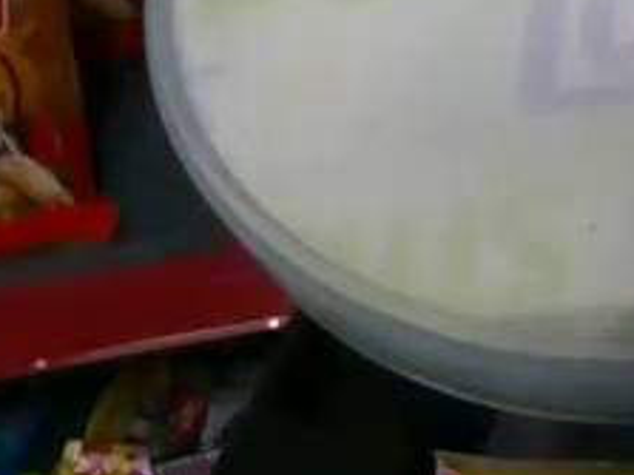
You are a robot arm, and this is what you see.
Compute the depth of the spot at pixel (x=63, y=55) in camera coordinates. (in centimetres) 49.3 cm
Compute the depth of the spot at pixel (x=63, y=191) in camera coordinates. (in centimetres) 45.4 cm
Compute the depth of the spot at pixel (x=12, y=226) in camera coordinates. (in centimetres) 46.2 cm
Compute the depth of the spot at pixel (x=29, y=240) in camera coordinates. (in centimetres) 46.1 cm
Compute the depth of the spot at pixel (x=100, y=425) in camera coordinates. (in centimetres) 90.4 cm
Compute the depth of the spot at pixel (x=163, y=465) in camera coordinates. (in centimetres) 84.2 cm
